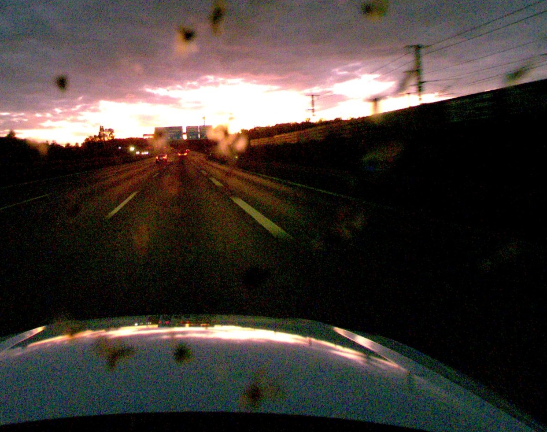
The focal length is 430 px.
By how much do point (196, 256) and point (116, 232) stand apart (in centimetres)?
256

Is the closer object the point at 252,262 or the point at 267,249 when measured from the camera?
the point at 252,262

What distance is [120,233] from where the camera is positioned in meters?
7.84

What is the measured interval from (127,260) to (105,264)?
1.11 feet

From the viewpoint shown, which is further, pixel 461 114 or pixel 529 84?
pixel 461 114

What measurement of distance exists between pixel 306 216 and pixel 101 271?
5891 mm

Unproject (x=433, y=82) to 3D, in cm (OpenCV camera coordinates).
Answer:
(1982, -1694, 5859)

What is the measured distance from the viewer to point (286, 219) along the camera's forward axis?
33.0 feet

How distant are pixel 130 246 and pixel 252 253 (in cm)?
199

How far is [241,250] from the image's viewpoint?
22.3ft

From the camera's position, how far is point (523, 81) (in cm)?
2949

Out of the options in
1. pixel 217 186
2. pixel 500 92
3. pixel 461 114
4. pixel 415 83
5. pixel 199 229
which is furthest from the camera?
pixel 415 83

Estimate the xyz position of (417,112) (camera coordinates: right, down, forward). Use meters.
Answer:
(12.55, -9.29, 41.27)

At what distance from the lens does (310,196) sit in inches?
591

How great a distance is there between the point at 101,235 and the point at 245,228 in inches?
111

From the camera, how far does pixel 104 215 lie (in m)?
10.1

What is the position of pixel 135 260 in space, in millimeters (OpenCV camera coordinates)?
(-1947, 643, 5931)

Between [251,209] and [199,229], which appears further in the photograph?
[251,209]

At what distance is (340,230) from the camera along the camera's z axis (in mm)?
8735

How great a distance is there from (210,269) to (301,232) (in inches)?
121

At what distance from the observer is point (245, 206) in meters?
12.3

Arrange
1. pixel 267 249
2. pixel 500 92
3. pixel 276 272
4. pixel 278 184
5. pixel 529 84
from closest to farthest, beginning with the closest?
1. pixel 276 272
2. pixel 267 249
3. pixel 278 184
4. pixel 529 84
5. pixel 500 92

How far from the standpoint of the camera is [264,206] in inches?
483
